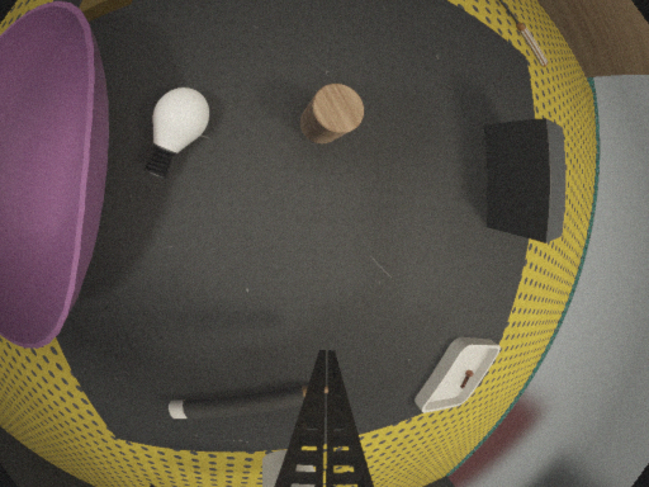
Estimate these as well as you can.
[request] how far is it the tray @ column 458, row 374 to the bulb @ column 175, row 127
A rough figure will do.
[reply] 0.33 m
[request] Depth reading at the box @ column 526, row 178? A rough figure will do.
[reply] 0.13 m
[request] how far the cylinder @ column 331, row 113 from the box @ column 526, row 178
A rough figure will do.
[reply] 0.15 m
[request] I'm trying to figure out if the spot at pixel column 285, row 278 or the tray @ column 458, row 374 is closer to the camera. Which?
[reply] the spot at pixel column 285, row 278
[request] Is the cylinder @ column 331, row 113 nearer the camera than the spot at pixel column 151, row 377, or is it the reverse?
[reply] the cylinder @ column 331, row 113
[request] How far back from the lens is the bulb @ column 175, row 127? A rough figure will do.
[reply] 0.09 m
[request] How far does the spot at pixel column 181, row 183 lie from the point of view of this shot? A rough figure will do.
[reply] 0.12 m
